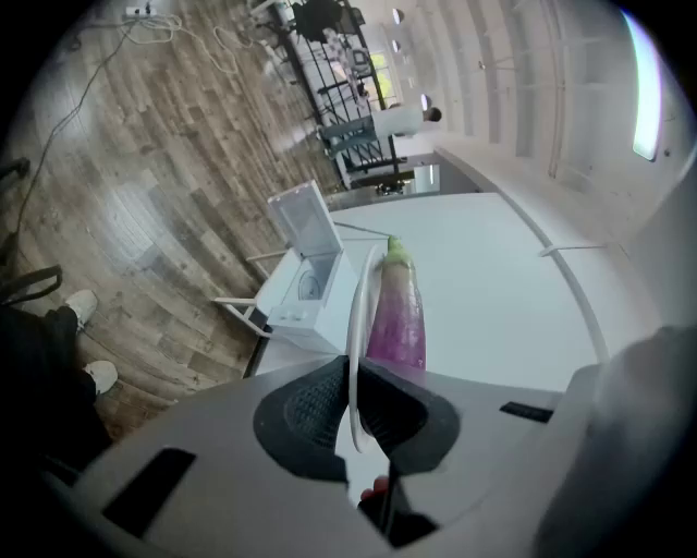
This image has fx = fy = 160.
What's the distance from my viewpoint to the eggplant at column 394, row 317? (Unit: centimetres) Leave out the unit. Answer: 11.7
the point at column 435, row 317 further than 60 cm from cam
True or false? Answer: True
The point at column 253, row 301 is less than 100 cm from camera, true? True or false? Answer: True
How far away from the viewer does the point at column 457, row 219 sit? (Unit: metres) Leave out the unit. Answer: 1.241
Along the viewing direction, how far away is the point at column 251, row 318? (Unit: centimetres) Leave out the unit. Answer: 95.1
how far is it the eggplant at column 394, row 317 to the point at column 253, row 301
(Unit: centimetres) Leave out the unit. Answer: 66.0
